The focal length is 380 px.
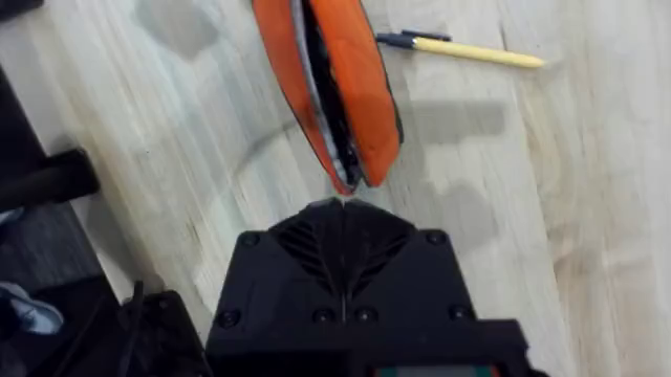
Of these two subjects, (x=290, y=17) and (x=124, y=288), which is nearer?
(x=290, y=17)

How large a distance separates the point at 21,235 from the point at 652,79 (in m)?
1.790

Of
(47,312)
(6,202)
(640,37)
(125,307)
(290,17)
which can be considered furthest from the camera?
(47,312)

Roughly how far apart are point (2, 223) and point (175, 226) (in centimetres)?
143.9

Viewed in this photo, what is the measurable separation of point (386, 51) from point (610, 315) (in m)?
0.347

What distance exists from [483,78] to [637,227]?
0.210m

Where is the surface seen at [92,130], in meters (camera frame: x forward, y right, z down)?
(0.372, -0.241, -0.051)

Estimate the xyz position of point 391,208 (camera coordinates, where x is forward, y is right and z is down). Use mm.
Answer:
(375, 50, 25)

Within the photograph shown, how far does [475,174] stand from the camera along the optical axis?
0.362 meters

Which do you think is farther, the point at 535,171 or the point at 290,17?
the point at 535,171

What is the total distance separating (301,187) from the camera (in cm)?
37.5

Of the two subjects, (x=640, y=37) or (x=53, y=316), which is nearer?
(x=640, y=37)

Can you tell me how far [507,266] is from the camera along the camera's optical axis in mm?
382

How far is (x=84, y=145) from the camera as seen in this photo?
376 mm

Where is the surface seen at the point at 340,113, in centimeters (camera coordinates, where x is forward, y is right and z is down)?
(27.1, 0.0, -4.9)

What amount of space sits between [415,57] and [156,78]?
23.9 cm

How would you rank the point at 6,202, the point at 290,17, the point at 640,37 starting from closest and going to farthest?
the point at 290,17 → the point at 6,202 → the point at 640,37

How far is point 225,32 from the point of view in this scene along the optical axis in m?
0.344

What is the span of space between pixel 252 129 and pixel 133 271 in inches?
8.02

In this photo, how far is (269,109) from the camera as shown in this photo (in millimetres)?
359

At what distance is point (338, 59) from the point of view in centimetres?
24.9

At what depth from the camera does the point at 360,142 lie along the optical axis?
0.275 metres

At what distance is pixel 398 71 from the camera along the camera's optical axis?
0.345m
